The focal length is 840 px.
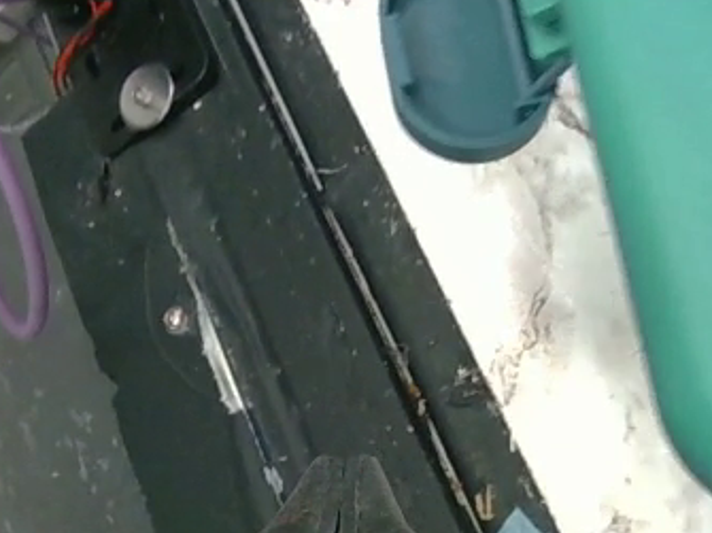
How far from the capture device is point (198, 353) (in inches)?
13.58

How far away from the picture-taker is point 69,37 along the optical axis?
0.413 m

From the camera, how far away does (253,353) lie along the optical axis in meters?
0.334

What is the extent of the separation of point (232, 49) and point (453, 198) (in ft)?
0.418

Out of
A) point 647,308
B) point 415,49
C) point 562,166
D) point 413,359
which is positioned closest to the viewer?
point 647,308

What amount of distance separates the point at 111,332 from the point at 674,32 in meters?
0.298

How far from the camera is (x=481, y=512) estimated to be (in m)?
0.288

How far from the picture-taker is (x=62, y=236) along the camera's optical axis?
1.300 feet

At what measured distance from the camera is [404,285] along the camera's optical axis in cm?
31.9

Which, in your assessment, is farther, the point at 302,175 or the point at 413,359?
the point at 302,175

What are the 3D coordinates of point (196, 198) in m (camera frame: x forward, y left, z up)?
(0.363, 0.068, 0.028)

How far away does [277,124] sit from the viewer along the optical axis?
1.162ft

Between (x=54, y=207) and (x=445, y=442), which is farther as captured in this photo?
(x=54, y=207)

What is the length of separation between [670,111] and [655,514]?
0.170 m

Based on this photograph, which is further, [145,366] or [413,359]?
[145,366]

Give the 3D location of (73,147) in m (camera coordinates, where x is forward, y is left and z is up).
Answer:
(0.403, 0.132, 0.055)

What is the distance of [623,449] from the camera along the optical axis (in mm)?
259

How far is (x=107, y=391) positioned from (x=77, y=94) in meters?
0.143

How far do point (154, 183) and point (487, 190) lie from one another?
0.509ft

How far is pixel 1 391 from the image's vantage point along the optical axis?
39.9cm

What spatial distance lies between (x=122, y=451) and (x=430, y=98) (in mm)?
239

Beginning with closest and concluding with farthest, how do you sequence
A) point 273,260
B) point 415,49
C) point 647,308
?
point 647,308 → point 415,49 → point 273,260

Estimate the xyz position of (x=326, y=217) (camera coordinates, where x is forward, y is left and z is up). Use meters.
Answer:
(0.340, 0.012, 0.019)
